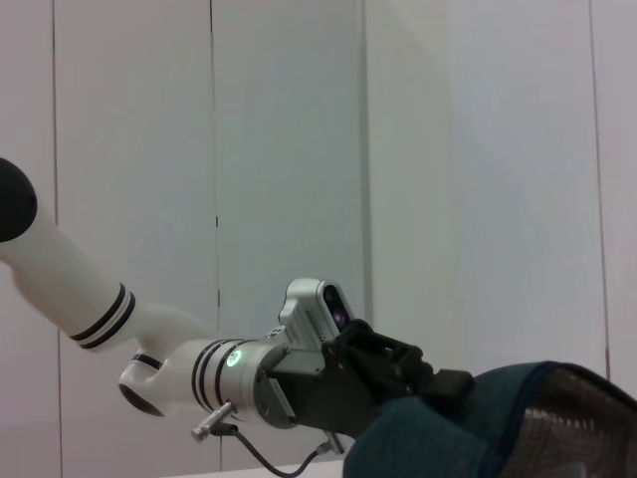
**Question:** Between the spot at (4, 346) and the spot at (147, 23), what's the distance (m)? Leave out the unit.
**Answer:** 0.86

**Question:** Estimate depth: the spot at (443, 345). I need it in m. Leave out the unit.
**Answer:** 1.12

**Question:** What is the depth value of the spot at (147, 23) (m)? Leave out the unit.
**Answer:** 1.49

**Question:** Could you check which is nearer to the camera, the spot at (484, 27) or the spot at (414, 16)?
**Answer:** spot at (484, 27)

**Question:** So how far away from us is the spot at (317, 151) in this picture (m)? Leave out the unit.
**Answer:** 1.53

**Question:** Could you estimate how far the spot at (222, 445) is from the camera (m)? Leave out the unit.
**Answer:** 1.53

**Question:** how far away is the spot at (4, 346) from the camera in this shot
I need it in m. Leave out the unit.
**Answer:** 1.47

